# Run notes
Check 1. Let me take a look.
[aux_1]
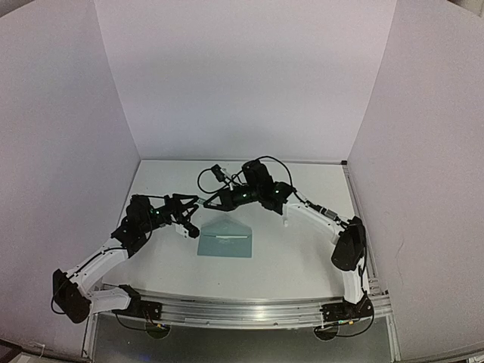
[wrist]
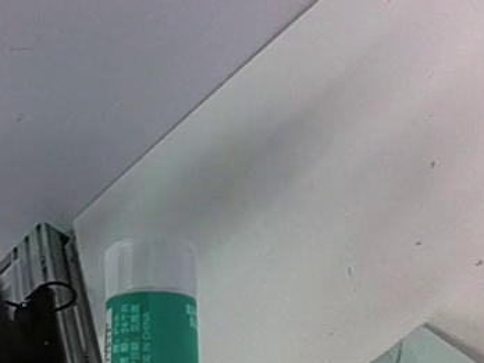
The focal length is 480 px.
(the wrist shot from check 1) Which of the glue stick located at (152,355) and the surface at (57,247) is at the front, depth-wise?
The glue stick located at (152,355)
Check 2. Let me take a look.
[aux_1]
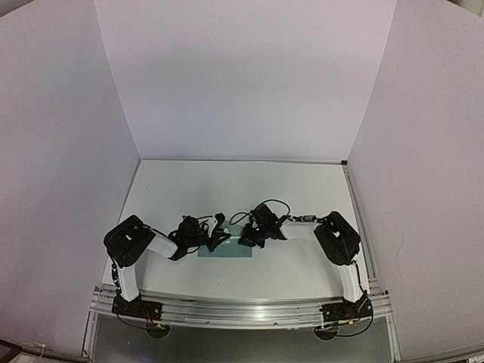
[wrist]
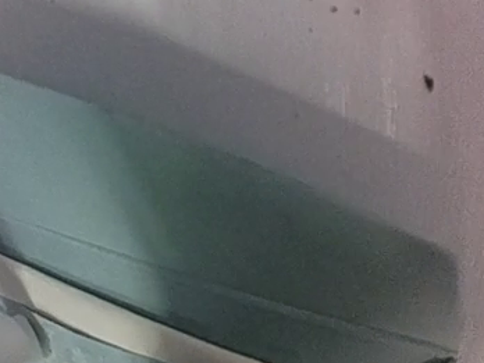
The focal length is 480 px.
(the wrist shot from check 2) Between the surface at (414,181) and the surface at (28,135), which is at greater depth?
The surface at (28,135)
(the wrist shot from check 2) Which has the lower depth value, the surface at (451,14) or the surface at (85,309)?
The surface at (451,14)
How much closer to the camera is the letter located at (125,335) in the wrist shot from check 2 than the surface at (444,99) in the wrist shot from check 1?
33.5 cm
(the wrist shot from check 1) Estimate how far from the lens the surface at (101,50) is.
Approx. 52.8 cm
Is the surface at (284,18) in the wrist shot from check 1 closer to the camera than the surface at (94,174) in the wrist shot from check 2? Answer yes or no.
No
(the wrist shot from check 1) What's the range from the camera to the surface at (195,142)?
Approx. 59.2 cm
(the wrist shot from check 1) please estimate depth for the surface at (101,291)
Approx. 54.6 cm
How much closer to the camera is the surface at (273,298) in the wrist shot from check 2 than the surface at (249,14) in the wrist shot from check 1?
51.8 cm
